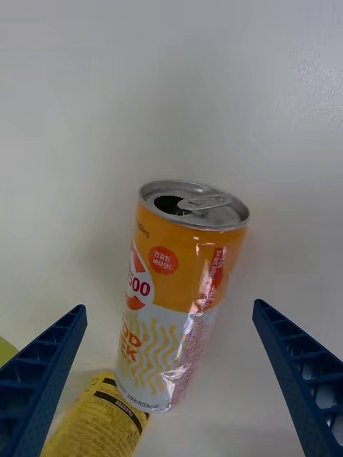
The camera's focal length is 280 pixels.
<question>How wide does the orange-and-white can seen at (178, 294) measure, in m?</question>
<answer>0.045 metres or so.</answer>
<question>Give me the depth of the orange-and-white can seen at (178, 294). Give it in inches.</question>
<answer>4.9 inches.</answer>
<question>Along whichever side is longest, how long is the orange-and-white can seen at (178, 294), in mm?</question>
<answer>It's 136 millimetres long.</answer>
